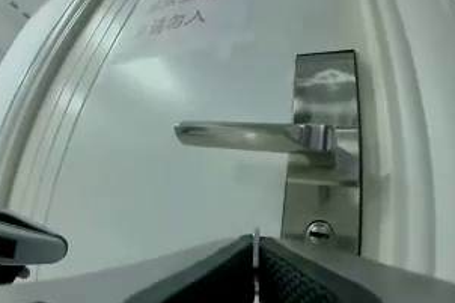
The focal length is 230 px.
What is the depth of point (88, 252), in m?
0.266
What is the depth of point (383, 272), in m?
0.069
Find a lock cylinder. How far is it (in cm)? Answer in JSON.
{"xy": [318, 232], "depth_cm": 18.6}
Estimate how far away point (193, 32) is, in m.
0.378
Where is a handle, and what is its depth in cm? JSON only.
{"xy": [252, 136], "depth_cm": 17.7}
